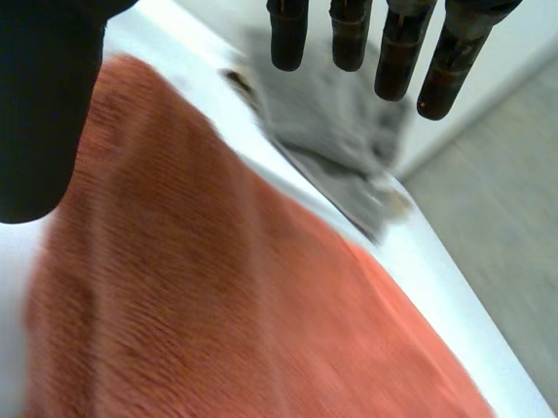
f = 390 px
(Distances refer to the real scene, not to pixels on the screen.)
Kindly provide the distance between the point at (427, 195) and the point at (478, 95). No need to be exact.
=> 22 centimeters
What depth would a depth sensor at the camera report for the point at (213, 86)? No need to be exact.
=> 42 centimeters
What's the depth of the point at (478, 95) in this frame? No need to be exact.
=> 75 centimeters
Assess if the point at (204, 17) is at a larger distance from the camera than the point at (279, 178).
=> yep
From this vantage point, how far off is the point at (427, 195)? No need to be exact.
=> 81 centimeters
Find the distance between the point at (376, 249) and the camera. No need to be exact.
=> 43 centimeters
